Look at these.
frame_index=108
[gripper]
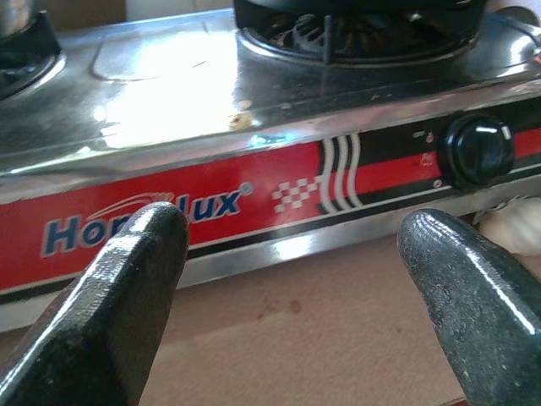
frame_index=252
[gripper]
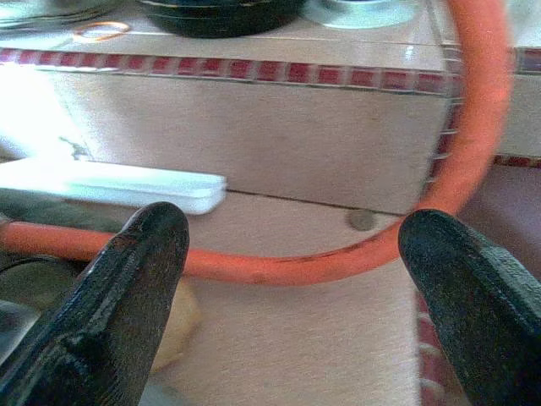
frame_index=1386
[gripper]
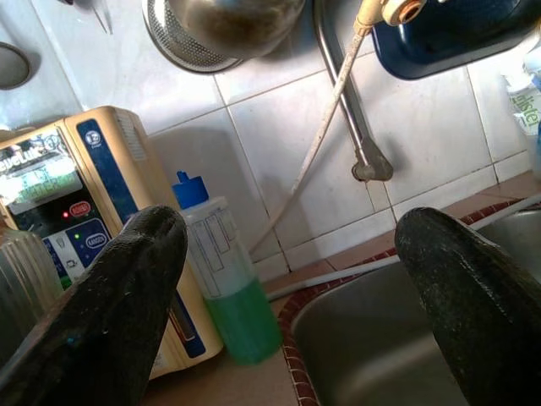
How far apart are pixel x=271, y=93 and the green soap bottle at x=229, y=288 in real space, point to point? About 30.8 centimeters.
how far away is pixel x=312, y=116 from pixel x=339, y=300 About 27.6 centimeters.
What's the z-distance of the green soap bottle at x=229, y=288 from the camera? About 34.2 centimeters.
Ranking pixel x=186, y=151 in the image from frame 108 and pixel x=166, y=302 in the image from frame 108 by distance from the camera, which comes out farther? Pixel x=186, y=151 in the image from frame 108.
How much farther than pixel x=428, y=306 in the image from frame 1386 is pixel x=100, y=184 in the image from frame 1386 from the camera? About 23.5 centimeters.
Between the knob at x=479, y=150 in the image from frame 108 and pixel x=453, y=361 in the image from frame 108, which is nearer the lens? Pixel x=453, y=361 in the image from frame 108.
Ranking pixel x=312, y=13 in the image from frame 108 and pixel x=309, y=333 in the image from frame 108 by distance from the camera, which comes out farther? Pixel x=312, y=13 in the image from frame 108.
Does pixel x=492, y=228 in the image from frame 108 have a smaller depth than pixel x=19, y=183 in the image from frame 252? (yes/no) Yes.
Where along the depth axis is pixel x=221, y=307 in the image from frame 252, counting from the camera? About 23.0 centimeters.
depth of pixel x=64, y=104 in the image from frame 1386 About 47.7 centimeters.
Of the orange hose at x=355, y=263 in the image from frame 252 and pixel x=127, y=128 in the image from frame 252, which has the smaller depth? The orange hose at x=355, y=263 in the image from frame 252.
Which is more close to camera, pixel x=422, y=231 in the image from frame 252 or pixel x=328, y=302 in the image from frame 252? Pixel x=422, y=231 in the image from frame 252.
